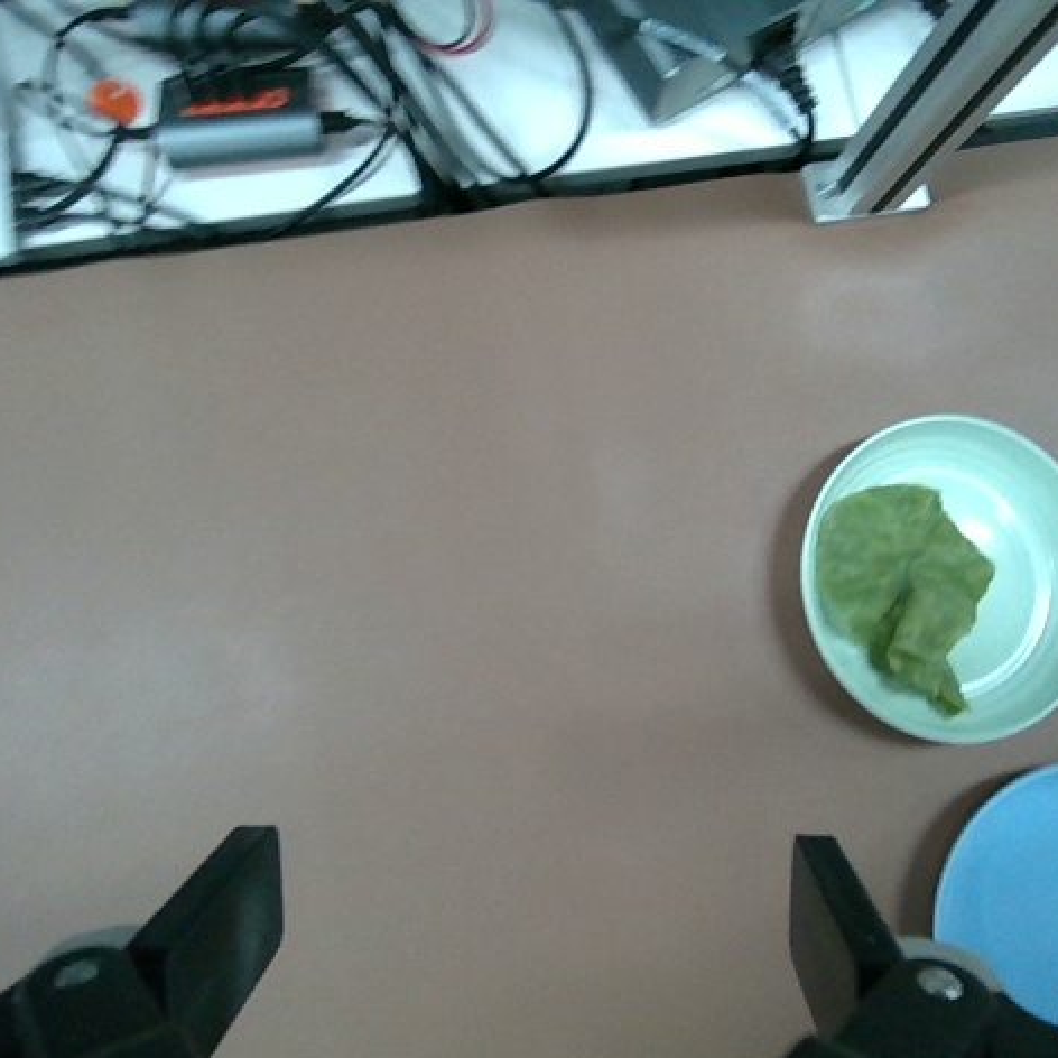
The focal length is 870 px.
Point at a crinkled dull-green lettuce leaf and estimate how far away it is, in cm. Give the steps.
Location: (906, 581)
Opposite edges: (856, 640), (974, 548)
Apparent span = √((974 - 856)² + (640 - 548)²) = 150 px
Real span ≈ 9.6 cm
Distance = focal length × real span / apparent span = 870 × 9.6 / 150 = 55.7 cm
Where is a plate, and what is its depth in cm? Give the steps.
Location: (1012, 498)
Opposite edges: (953, 415), (953, 743)
Apparent span = 743 - 415 = 328 px
Real span ≈ 20.0 cm
Distance = focal length × real span / apparent span = 870 × 20.0 / 328 = 53.0 cm
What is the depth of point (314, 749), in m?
0.493
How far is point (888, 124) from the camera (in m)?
0.482
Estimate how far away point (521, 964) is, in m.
0.492
